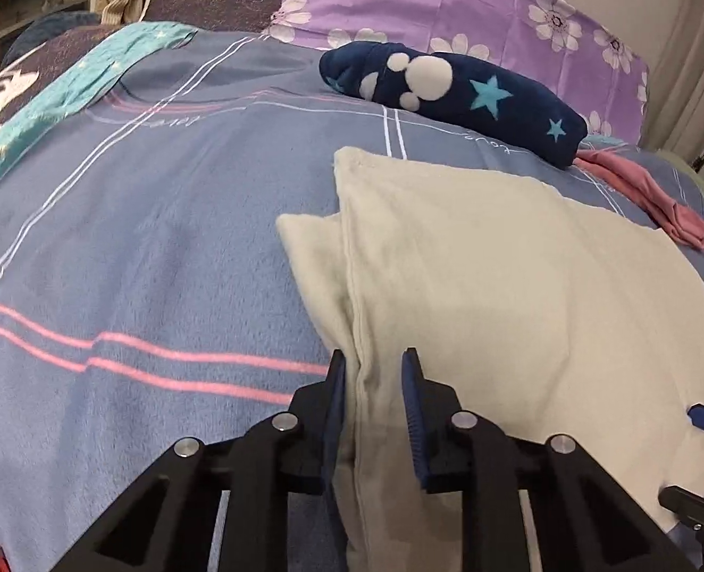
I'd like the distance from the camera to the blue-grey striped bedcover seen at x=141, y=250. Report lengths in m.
Roughly 0.161 m
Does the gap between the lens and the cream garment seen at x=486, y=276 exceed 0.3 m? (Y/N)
N
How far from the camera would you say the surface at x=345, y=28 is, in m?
Roughly 0.737 m
